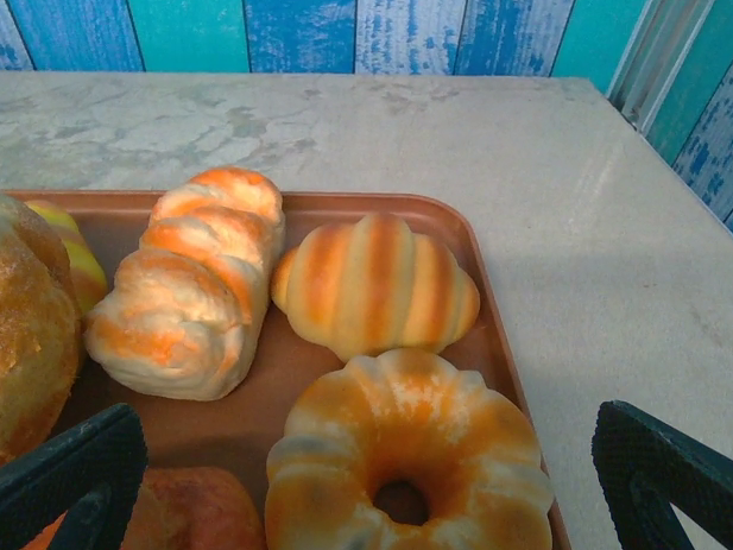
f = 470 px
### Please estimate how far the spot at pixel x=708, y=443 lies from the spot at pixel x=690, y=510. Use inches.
I get 6 in.

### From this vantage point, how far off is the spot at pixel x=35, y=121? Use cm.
It's about 33 cm away.

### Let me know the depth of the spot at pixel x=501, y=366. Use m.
0.20 m.

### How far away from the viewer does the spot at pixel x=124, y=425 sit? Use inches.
Approximately 3 in.

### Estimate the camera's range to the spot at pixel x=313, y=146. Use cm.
The depth is 33 cm.

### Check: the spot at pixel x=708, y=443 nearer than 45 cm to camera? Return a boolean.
True

